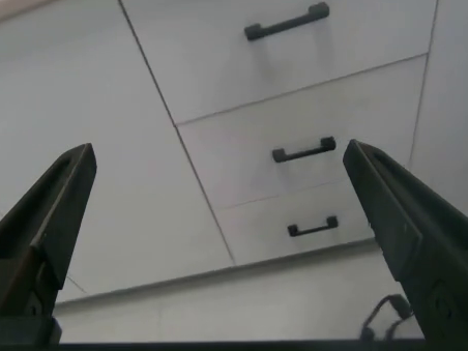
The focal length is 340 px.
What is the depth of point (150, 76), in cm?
44.5
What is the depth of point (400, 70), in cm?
46.6
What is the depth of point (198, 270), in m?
0.796
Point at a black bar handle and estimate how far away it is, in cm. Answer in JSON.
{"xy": [256, 31], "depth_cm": 40.2}
